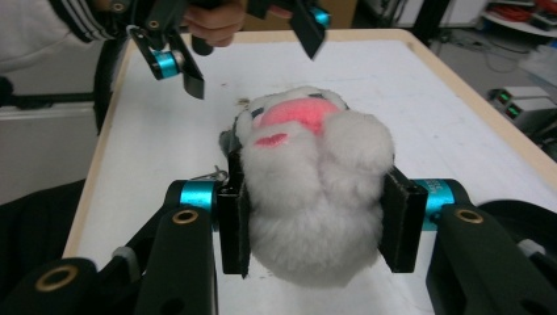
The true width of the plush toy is 1.6 inches.
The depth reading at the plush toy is 3.5 inches.
